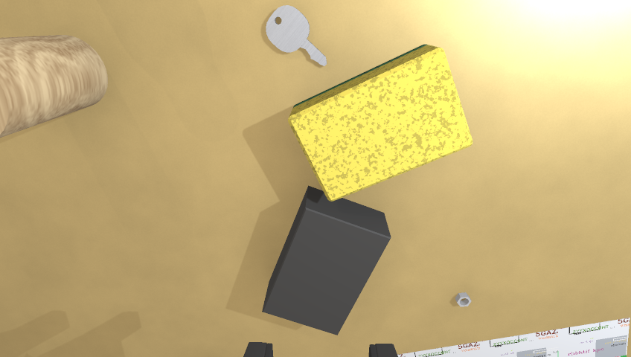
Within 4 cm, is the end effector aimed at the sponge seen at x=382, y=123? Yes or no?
No

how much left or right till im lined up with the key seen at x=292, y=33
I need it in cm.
Left 1.8 cm

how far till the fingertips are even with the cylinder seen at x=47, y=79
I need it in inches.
Around 3.5 in

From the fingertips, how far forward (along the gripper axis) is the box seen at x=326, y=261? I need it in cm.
Around 10.5 cm

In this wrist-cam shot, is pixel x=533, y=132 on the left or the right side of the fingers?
Right

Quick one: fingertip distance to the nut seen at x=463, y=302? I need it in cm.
Around 20.0 cm

